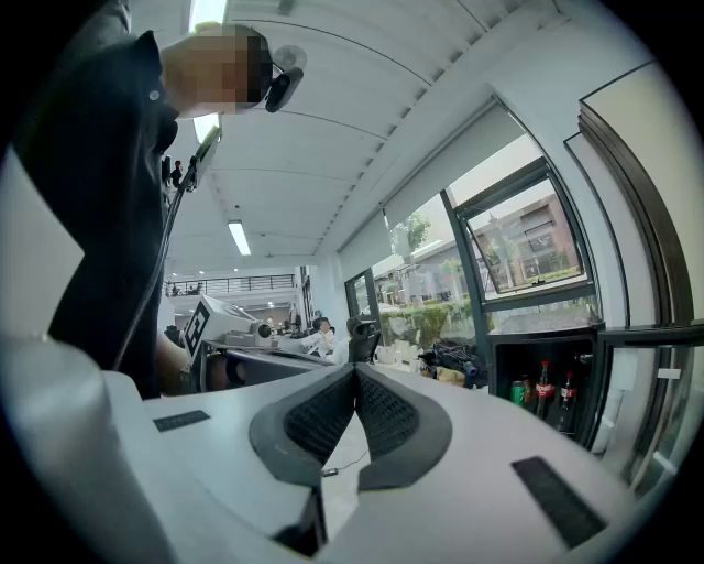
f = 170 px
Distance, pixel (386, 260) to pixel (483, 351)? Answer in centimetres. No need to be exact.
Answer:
166 centimetres
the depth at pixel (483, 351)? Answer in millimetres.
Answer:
1118 millimetres
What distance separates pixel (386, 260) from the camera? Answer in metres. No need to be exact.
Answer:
2.38 metres
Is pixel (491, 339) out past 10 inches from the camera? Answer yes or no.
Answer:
yes
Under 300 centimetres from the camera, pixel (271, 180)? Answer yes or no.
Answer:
yes
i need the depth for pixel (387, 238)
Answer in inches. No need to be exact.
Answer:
82 inches
